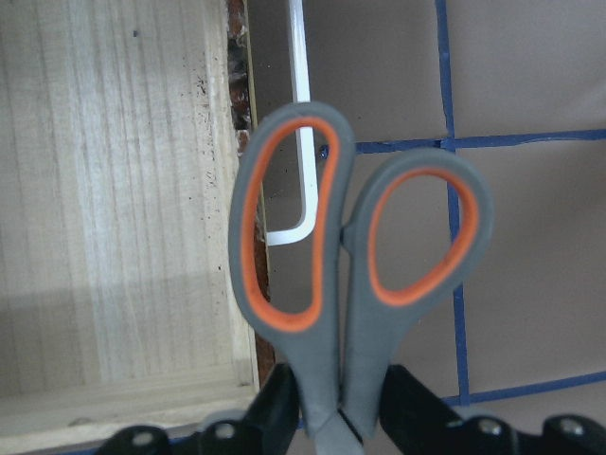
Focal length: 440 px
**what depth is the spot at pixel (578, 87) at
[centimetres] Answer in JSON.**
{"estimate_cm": 41.4}

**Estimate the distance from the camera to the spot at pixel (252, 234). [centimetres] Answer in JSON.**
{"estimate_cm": 14.2}

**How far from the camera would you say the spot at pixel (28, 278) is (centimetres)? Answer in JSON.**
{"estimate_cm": 24.6}

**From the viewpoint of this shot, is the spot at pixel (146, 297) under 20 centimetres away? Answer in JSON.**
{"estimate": false}

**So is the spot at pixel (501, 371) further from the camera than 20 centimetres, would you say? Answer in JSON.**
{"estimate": true}

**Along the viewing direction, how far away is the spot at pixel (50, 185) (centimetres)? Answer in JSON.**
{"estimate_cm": 24.6}

